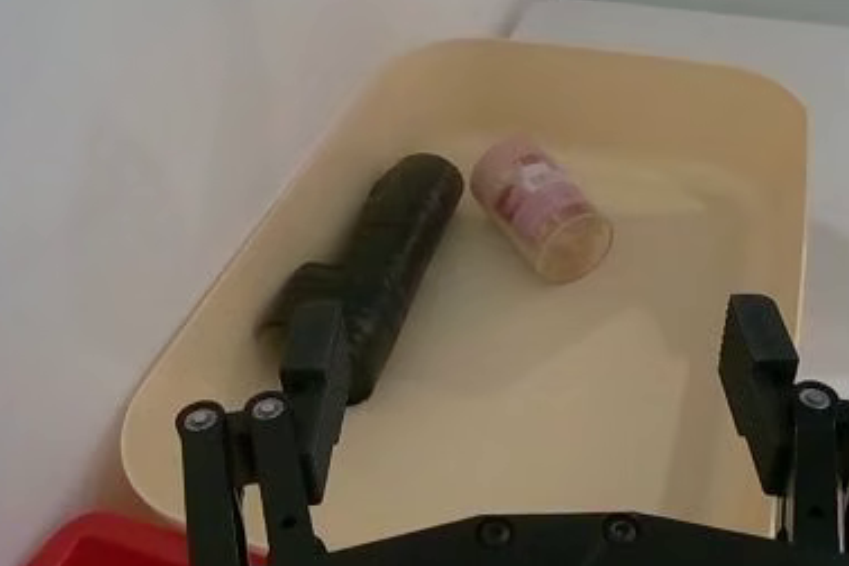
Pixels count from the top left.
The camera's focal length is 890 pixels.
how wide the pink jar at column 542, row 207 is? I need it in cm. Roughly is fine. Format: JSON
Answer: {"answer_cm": 5}
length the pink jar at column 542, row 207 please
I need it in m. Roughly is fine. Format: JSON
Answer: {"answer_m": 0.09}
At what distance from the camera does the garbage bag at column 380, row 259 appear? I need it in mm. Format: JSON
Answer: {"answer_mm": 439}
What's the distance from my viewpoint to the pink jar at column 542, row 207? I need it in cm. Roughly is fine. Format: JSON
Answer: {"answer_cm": 48}
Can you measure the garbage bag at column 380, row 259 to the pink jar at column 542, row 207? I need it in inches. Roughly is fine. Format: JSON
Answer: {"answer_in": 4}
